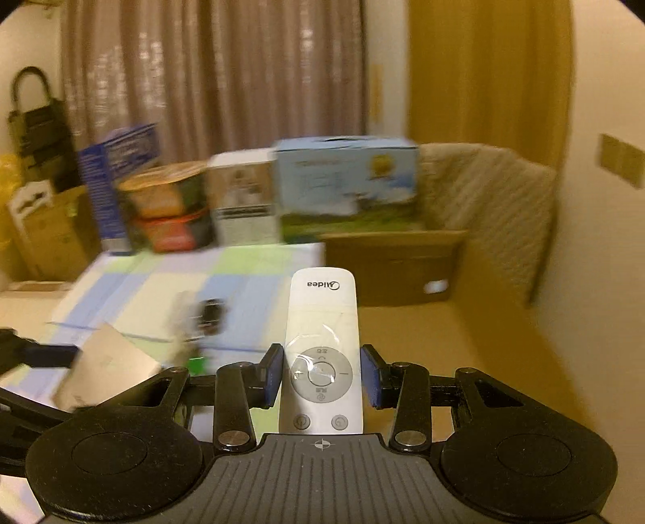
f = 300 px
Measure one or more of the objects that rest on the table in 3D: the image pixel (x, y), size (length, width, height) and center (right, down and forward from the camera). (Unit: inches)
small black object: [210, 321], [2.2, 1.3, 0.8], [-6.7, 3.4, 17.3] in

